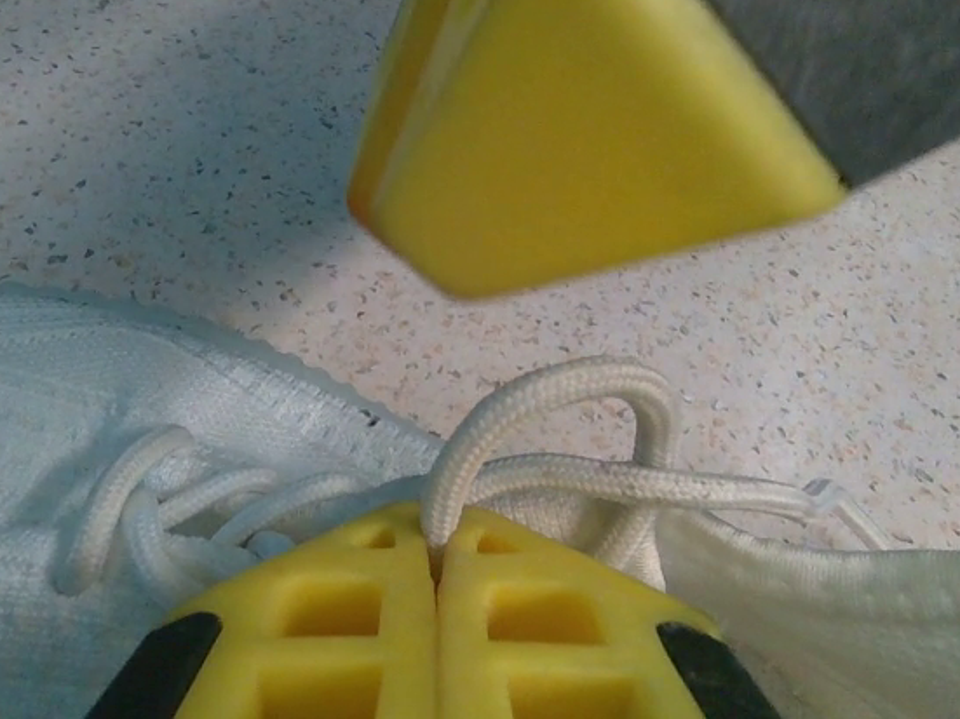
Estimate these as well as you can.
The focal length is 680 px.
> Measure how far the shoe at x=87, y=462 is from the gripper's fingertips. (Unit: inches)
Roughly 2.7 in.
